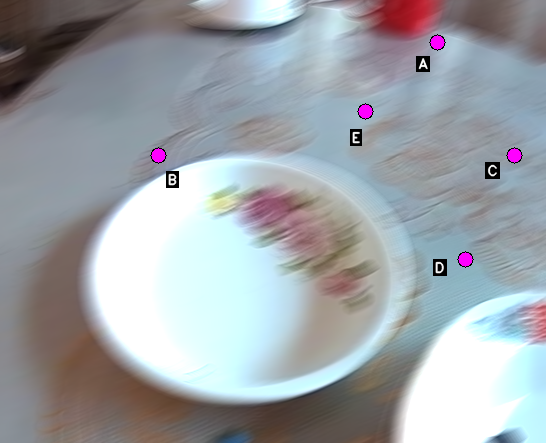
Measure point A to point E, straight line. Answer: around 12.6 in
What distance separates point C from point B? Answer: around 12.3 in
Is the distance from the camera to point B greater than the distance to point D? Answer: yes
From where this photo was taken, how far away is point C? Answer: around 13.9 in
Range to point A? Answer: around 22.8 in
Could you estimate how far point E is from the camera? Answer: around 14.5 in
